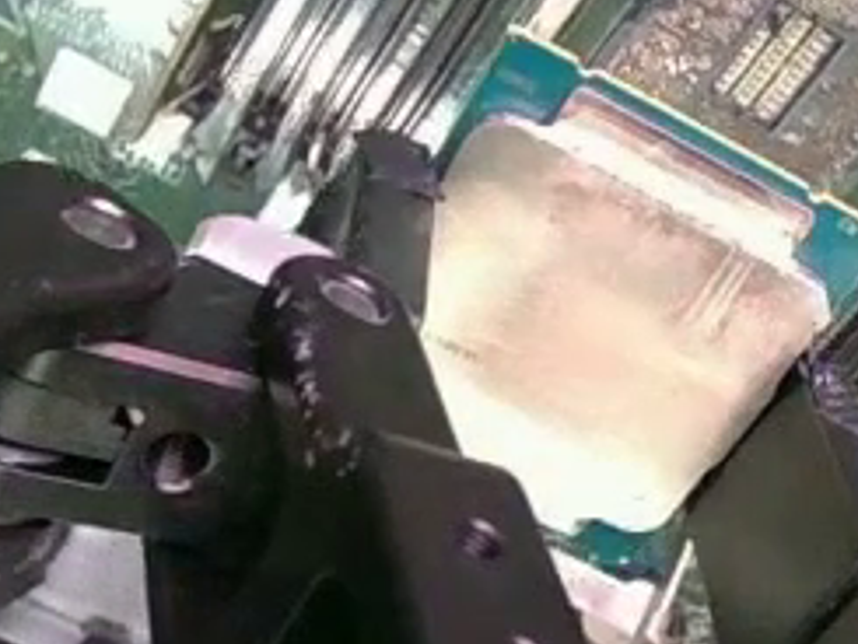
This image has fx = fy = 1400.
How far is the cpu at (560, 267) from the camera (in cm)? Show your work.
Real span ≈ 4.1 cm
Opposite edges: (440, 179), (754, 408)
Apparent span = √((754 - 440)² + (408 - 179)²) = 389 px
Depth = focal length · real span / apparent span = 1400 · 4.1 / 389 = 14.8 cm
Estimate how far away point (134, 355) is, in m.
0.100
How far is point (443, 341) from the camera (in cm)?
14.6
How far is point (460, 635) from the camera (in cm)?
7.6
